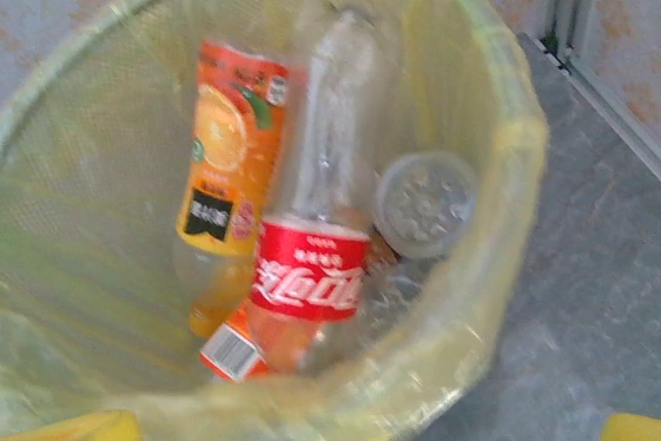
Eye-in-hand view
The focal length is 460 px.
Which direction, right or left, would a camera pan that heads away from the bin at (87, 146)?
right
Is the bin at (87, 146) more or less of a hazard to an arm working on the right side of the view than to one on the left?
less
